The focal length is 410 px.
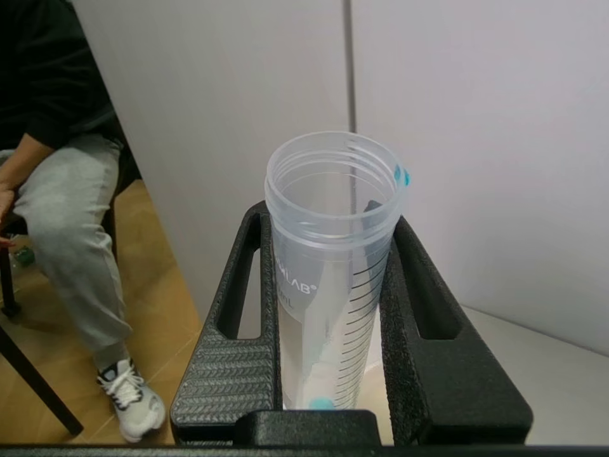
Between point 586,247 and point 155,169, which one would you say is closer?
point 586,247

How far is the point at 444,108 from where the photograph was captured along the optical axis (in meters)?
0.278

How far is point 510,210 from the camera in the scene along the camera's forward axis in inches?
11.48

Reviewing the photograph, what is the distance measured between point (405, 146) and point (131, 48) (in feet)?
1.180

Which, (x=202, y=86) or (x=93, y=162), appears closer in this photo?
(x=202, y=86)

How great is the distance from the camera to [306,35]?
1.010 feet

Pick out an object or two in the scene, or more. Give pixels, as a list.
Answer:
- clear plastic test tube (333, 254)

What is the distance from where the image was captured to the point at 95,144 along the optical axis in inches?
41.24

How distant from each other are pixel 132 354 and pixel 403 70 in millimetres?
1272

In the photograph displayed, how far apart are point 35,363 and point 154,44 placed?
4.282ft

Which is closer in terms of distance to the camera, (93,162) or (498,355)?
(498,355)

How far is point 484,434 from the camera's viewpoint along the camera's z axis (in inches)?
2.53

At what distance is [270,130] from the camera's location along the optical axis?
1.302ft

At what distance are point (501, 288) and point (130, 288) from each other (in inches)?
57.02

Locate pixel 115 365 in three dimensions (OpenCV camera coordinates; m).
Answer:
(-0.491, 0.356, 1.039)

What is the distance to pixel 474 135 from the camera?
0.276 meters

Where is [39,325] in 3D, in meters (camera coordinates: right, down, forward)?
(-0.965, 0.355, 1.445)

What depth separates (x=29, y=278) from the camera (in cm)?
166.0
